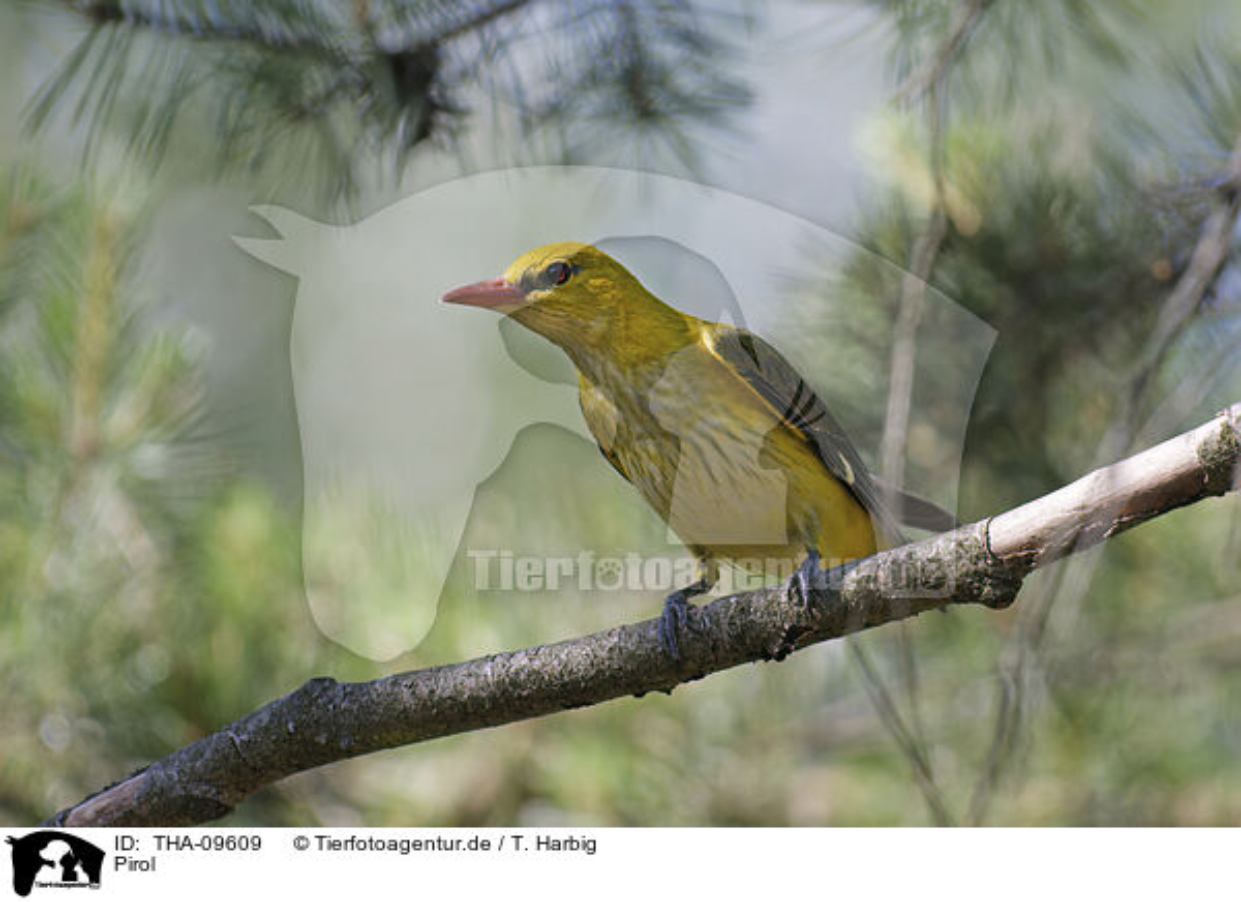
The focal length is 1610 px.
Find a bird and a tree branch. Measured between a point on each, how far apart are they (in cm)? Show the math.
Bird: pixel (704, 425), depth ≈ 61.6 cm
Tree branch: pixel (638, 644), depth ≈ 51.3 cm
Offset across the image ≈ 7.6 cm
Depth offset = 61.6 - 51.3 = 10.3 cm
Straight-line distance = √(offset across the image² + depth offset²) = √(7.6² + 10.3²) = 12.8 cm
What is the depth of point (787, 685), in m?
0.62
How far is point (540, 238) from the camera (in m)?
0.58
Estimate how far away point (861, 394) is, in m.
0.61
